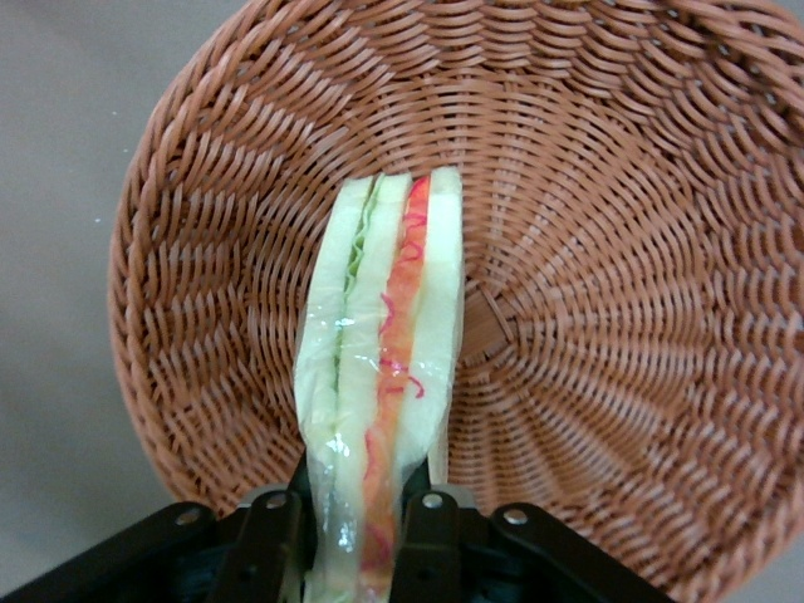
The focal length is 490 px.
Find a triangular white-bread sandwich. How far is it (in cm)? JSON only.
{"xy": [383, 319], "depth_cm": 14.7}
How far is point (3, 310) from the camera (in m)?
0.259
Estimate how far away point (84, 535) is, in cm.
28.9
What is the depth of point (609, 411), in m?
0.225
